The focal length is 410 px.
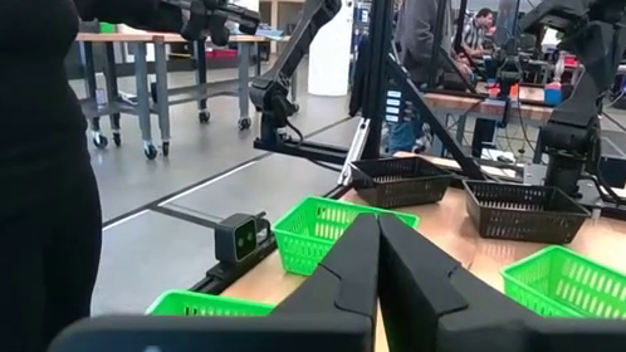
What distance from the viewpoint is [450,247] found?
0.547m

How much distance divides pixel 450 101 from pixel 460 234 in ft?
4.740

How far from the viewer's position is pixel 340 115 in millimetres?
4779

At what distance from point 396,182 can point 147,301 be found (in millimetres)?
1462

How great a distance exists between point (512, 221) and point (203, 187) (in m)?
2.574

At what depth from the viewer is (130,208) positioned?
8.334 feet

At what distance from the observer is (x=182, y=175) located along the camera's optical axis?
3.120m

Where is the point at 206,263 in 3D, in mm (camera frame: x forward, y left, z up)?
(2018, 526, -433)

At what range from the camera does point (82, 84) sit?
3393mm

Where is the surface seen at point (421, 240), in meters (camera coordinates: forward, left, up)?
(0.081, -0.022, -0.013)

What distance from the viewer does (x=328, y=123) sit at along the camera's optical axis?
14.345ft

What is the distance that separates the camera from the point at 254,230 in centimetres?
49.2

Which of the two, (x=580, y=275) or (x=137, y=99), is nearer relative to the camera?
(x=580, y=275)

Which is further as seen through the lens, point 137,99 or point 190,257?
point 137,99

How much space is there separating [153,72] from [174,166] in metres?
0.905

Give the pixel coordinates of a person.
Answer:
(6, 132)

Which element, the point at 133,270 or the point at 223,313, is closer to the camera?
the point at 223,313

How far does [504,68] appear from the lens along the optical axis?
177.9 cm
